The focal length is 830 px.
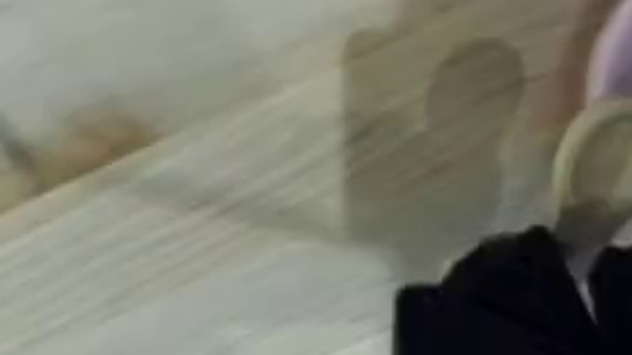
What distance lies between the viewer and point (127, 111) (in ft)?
0.774

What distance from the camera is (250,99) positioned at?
9.21 inches

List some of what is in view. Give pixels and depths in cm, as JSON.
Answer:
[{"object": "wooden spoon", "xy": [605, 170], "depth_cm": 18.8}]

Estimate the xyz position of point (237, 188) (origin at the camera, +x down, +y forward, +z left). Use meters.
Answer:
(0.003, 0.247, 0.023)

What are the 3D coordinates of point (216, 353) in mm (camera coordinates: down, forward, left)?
(58, 276, 32)

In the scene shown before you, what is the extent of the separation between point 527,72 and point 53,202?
141 mm

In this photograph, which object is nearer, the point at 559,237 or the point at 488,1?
the point at 559,237

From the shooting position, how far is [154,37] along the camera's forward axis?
22.6 centimetres

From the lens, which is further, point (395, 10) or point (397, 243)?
point (397, 243)

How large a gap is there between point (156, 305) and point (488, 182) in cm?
11.1

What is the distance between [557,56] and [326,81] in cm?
6.5

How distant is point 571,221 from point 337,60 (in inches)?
3.06

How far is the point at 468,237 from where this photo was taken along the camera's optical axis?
25.5cm

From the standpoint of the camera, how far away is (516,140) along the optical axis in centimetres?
24.0

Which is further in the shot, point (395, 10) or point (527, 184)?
point (527, 184)

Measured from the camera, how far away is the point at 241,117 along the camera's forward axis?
0.237 meters

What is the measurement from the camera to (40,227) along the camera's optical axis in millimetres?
253

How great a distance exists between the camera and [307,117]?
237mm
